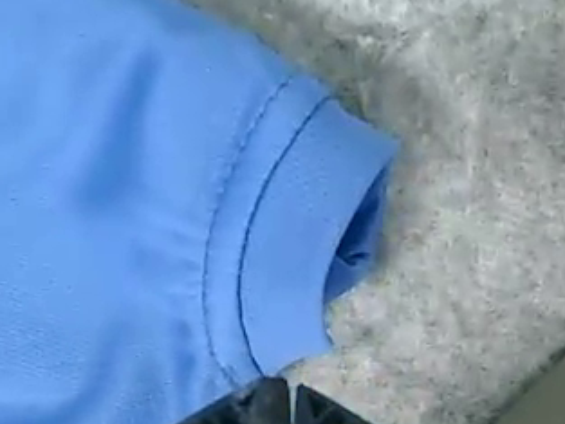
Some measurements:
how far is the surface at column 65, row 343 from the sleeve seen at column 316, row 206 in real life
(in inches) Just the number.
3

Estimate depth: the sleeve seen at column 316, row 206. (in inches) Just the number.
6

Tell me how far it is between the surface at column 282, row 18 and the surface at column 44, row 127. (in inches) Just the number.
2

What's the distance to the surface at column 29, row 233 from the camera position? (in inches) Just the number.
8

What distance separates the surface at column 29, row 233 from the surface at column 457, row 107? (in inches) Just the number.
4

